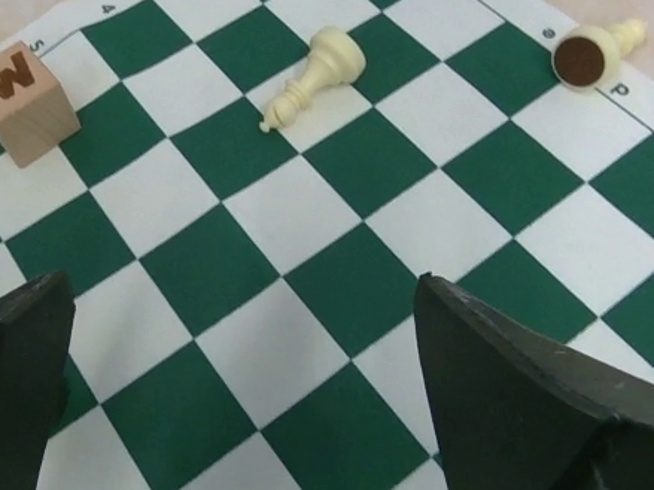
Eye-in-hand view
What depth would a depth sensor at the camera report for the spot at (621, 256)? Use a full sentence. From the lens, the spot at (621, 256) is about 0.234 metres away.
Do you think the spot at (295, 341) or the spot at (499, 48) is closer to the camera? Use a full sentence. For the spot at (295, 341) versus the spot at (499, 48), closer to the camera is the spot at (295, 341).
Which is the far one, the spot at (243, 125) or the spot at (632, 425)? Use a full sentence. Comparing how far the spot at (243, 125) and the spot at (632, 425) are from the camera, the farther is the spot at (243, 125).
Camera-to-spot at (587, 245) range? Use a full sentence. The distance between the lens and the spot at (587, 245) is 0.235 metres.
Give the depth of the spot at (455, 14) relative to the camera. Use a full sentence. The z-distance from the camera to the spot at (455, 14) is 0.282 metres.
